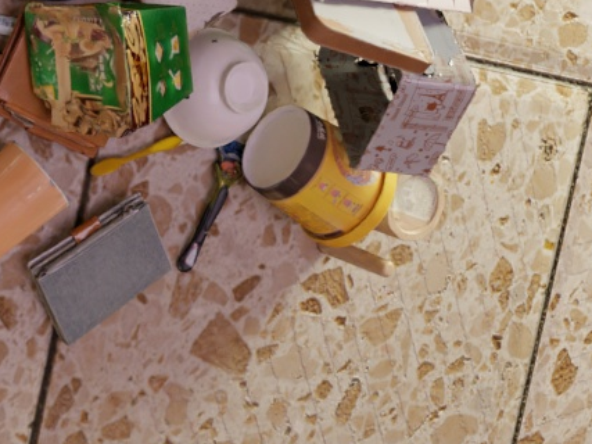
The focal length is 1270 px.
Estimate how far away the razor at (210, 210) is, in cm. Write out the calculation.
Edges: (237, 141), (189, 271)
Real size across the view ≈ 13.8 cm
Size in pixels = √((237 - 189)² + (271 - 141)²) = 139 px
Depth = focal length · real size / size in pixels = 1270 · 13.8 / 139 = 126.1 cm
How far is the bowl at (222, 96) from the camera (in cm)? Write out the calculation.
Edges: (234, 35), (195, 146)
Real size across the view ≈ 11.3 cm
Size in pixels = √((234 - 195)² + (146 - 35)²) = 118 px
Depth = focal length · real size / size in pixels = 1270 · 11.3 / 118 = 121.6 cm
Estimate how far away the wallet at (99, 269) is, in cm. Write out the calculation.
Edges: (43, 306), (157, 231)
Real size across the view ≈ 13.0 cm
Size in pixels = √((157 - 43)² + (306 - 231)²) = 136 px
Depth = focal length · real size / size in pixels = 1270 · 13.0 / 136 = 121.4 cm
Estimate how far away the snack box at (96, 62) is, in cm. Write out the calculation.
Edges: (28, 67), (191, 67)
Real size across the view ≈ 14.0 cm
Size in pixels = 191 - 28 = 163 px
Depth = focal length · real size / size in pixels = 1270 · 14.0 / 163 = 109.1 cm
